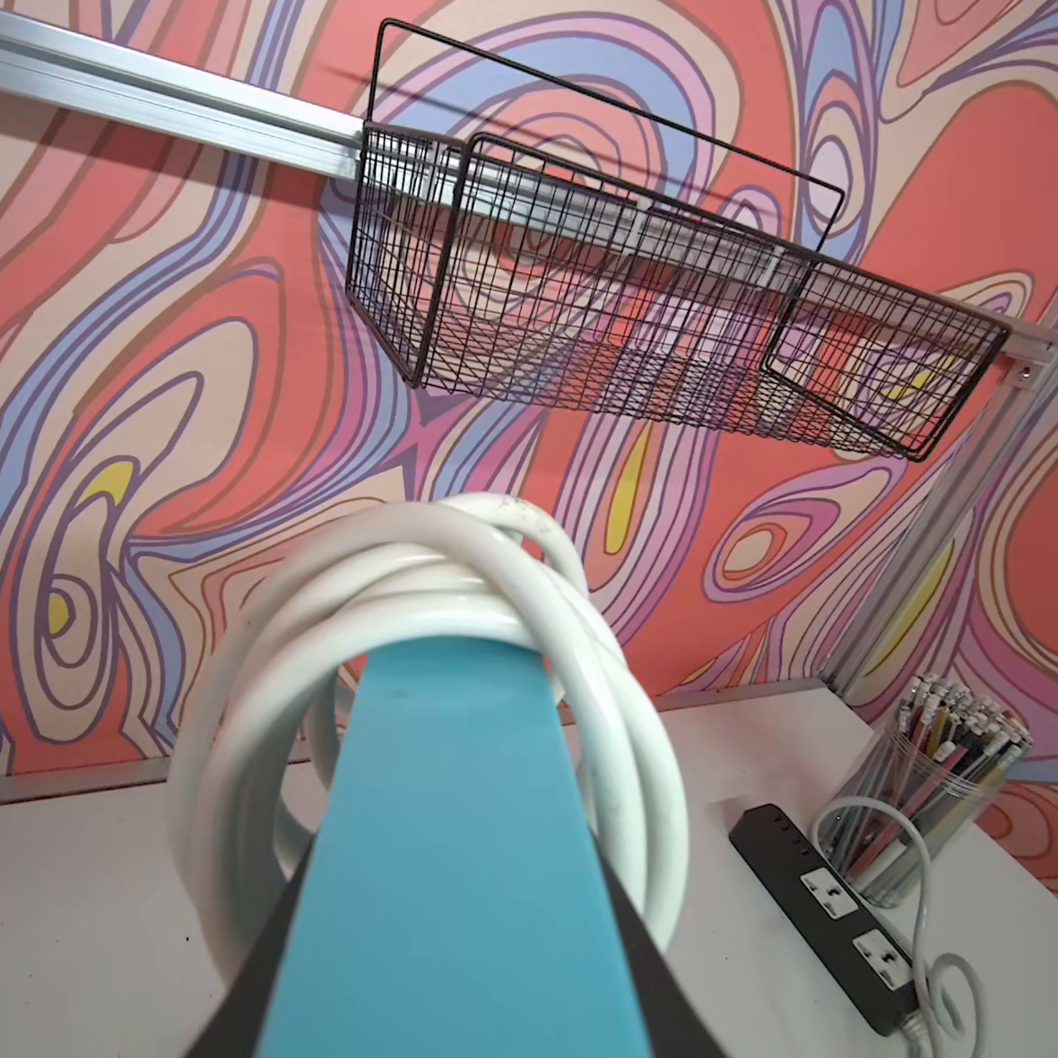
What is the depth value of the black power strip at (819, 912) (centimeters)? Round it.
49 cm

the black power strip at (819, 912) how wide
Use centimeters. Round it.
6 cm

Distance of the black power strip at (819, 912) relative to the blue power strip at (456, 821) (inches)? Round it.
23 in

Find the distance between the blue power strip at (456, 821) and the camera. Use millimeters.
71 mm

